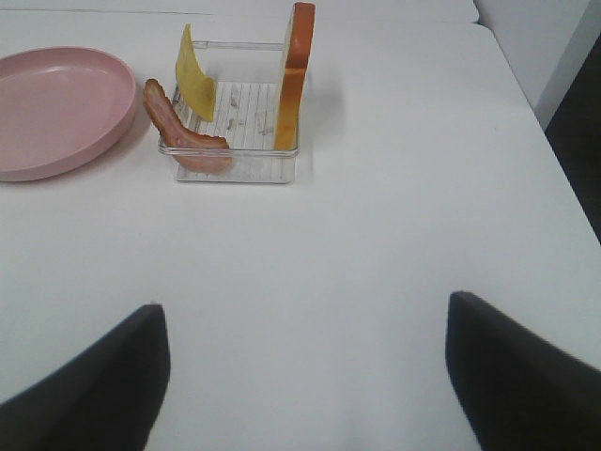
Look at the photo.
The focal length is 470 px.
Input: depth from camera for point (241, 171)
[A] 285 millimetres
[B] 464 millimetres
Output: B
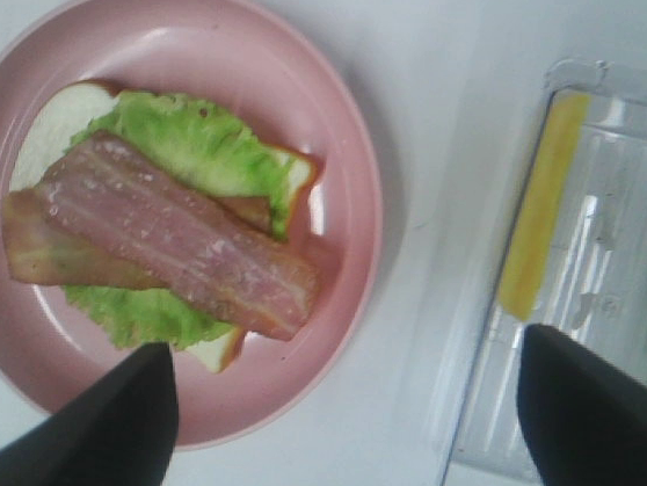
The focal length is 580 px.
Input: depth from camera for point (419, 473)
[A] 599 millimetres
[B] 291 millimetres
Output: B
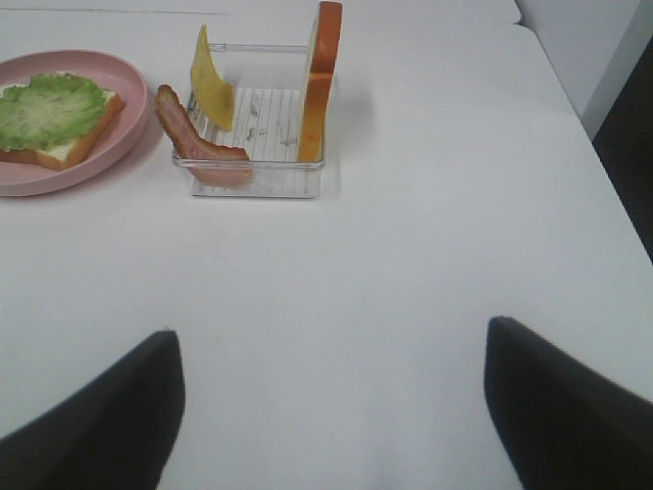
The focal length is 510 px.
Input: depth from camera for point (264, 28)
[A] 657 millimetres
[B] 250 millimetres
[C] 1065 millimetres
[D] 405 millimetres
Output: A
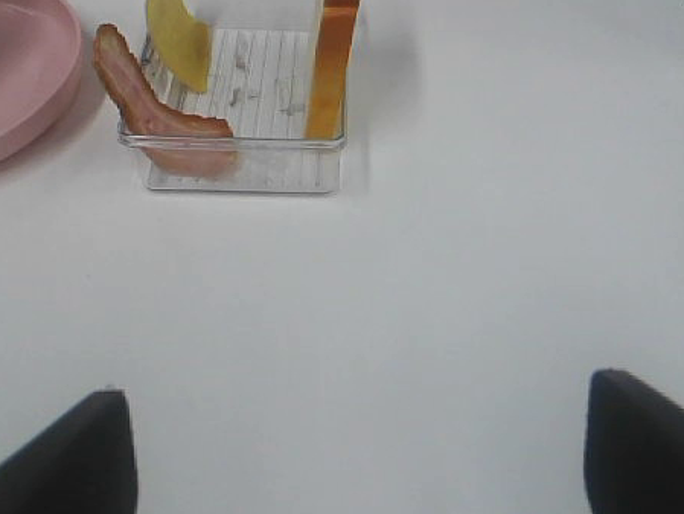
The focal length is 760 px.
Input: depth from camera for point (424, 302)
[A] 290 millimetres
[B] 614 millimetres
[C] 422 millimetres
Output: C
